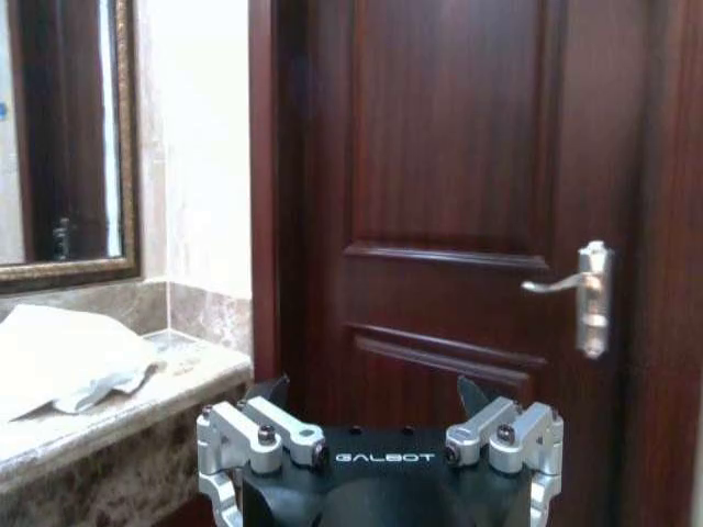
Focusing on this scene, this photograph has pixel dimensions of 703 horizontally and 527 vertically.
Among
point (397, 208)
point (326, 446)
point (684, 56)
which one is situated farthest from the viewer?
point (397, 208)

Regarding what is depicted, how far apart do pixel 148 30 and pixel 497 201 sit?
99.4 cm

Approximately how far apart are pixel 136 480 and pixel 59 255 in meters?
1.265

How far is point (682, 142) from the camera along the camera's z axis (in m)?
0.439

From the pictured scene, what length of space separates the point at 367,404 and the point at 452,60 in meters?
0.574

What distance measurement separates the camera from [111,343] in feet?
2.325

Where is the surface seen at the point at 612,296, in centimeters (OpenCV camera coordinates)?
(40.0, 3.2, 56.0)

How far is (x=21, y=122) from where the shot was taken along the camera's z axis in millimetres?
1494

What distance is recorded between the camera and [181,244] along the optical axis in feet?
3.323

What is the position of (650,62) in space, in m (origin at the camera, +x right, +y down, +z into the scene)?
(0.404, -0.214, 0.494)

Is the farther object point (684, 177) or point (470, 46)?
point (470, 46)

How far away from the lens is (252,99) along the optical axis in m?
0.803

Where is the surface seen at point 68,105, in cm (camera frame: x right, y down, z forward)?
(-119.3, -50.7, 146.9)

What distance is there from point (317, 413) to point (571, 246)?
2.063 ft

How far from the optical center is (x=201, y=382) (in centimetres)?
75.4

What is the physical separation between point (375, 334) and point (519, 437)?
2.220 ft

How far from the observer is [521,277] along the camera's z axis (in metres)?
0.638

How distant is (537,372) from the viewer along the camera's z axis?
63.0 centimetres

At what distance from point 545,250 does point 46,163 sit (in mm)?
1934

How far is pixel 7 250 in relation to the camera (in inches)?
61.11

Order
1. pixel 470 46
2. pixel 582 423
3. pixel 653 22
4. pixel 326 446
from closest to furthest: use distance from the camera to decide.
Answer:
pixel 326 446
pixel 653 22
pixel 582 423
pixel 470 46
